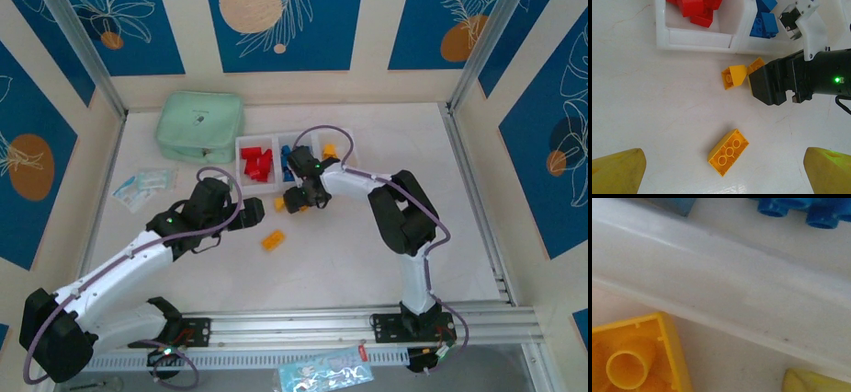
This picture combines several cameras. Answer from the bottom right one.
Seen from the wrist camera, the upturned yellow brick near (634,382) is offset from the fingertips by 18 mm to the left.
